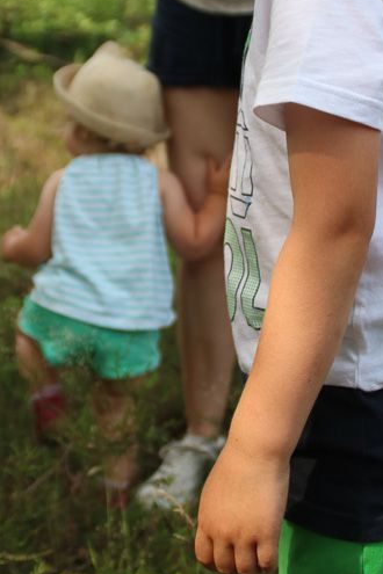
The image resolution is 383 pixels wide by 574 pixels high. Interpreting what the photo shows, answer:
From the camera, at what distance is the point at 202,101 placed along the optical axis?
312cm

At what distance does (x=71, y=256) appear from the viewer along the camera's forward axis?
3.28 metres

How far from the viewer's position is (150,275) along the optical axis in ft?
10.8

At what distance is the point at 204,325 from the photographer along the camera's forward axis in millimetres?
3262

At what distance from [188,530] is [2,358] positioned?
1097 millimetres

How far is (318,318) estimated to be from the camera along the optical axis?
1353 mm

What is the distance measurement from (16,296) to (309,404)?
11.2ft

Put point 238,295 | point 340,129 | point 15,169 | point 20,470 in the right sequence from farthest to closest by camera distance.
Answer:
point 15,169 → point 20,470 → point 238,295 → point 340,129

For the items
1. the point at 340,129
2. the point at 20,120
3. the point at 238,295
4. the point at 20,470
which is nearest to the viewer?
the point at 340,129

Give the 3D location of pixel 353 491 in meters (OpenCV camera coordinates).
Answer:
(0.22, 0.28, 1.53)

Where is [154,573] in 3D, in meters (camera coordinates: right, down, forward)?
(-0.09, 0.69, 2.69)

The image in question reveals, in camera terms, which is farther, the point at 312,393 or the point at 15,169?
the point at 15,169

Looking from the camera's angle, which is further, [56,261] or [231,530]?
[56,261]

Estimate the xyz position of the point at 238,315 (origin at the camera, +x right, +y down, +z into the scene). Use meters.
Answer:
(0.07, 0.04, 1.62)

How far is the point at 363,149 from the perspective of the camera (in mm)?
1316

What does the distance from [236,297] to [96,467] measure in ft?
4.47

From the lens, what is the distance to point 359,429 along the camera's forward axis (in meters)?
1.51

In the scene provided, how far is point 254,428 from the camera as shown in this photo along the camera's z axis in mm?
1366

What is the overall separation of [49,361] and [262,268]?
1840 millimetres

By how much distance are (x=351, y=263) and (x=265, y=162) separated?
0.79ft

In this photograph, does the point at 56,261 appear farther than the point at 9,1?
No

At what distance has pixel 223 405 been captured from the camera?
3.34m

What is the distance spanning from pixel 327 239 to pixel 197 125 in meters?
1.87
